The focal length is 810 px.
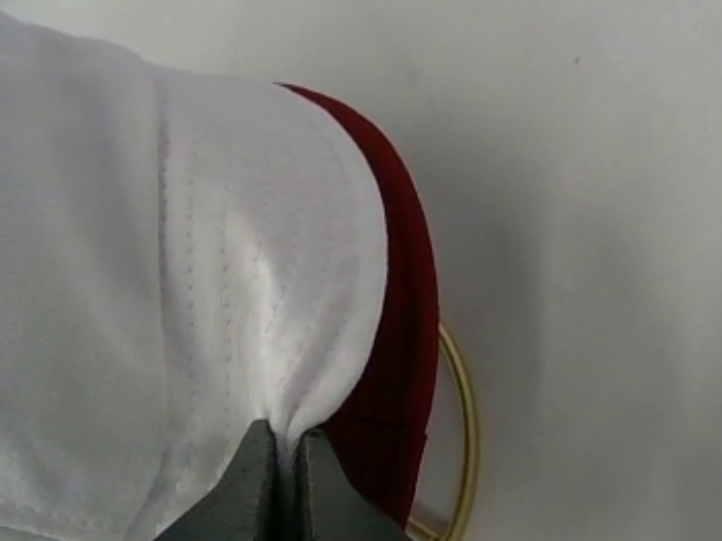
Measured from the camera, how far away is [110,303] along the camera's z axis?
18.1 centimetres

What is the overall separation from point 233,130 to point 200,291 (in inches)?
1.53

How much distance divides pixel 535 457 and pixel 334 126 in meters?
0.12

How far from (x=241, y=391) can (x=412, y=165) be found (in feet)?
0.51

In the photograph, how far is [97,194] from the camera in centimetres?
19.0

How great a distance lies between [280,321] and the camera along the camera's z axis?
15.2 centimetres

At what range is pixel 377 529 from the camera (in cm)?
9.3

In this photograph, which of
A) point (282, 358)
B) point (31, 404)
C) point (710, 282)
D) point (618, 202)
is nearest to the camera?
point (282, 358)

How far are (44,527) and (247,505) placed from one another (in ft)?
0.28

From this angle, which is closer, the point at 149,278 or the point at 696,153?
the point at 149,278

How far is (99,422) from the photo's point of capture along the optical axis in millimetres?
173

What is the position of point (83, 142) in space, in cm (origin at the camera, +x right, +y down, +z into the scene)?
(-6.8, -3.1, 19.5)

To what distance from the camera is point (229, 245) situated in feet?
0.56

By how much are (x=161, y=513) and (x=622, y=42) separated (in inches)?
7.63

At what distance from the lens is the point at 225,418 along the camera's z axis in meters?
0.17

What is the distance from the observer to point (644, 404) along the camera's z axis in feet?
0.73

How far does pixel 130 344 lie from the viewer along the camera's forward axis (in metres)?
0.18

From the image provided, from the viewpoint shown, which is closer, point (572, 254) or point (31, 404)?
point (31, 404)

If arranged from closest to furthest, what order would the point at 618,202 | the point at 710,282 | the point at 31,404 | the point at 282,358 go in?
1. the point at 282,358
2. the point at 31,404
3. the point at 710,282
4. the point at 618,202

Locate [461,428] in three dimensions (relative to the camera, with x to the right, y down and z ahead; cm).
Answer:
(3.2, 5.1, 25.7)

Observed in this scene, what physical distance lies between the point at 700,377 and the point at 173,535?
167mm

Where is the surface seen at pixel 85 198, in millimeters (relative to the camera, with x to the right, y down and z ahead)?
(-65, -17, 189)

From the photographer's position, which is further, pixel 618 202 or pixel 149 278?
pixel 618 202
